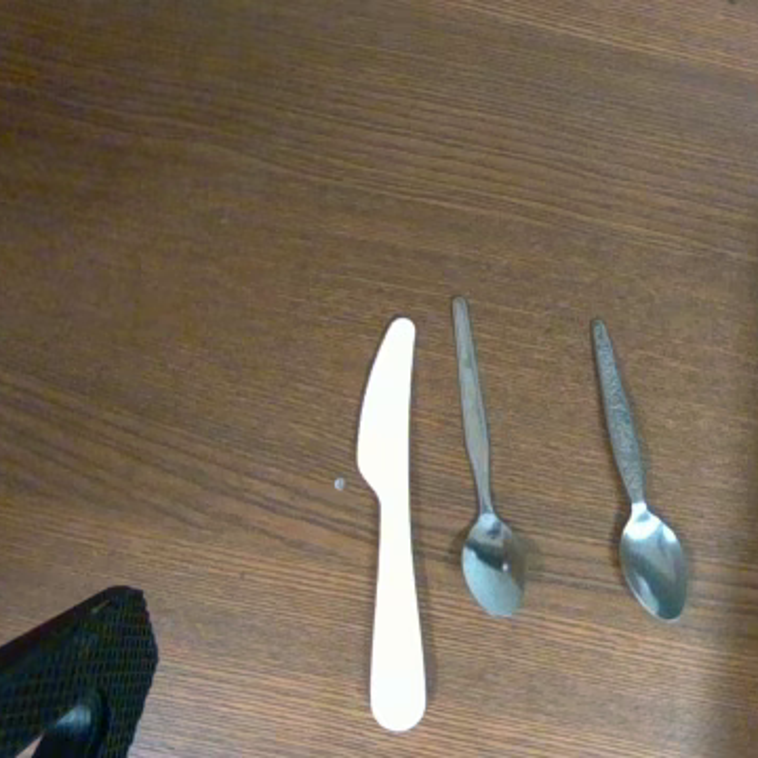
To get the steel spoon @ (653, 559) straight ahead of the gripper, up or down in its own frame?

down

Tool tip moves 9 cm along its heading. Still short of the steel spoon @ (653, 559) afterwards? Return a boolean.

true

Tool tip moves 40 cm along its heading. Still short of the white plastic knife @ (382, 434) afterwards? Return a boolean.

false

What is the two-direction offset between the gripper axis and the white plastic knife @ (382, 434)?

0.043 m to the left, then 0.083 m down

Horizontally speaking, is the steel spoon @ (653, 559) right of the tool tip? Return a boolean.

true

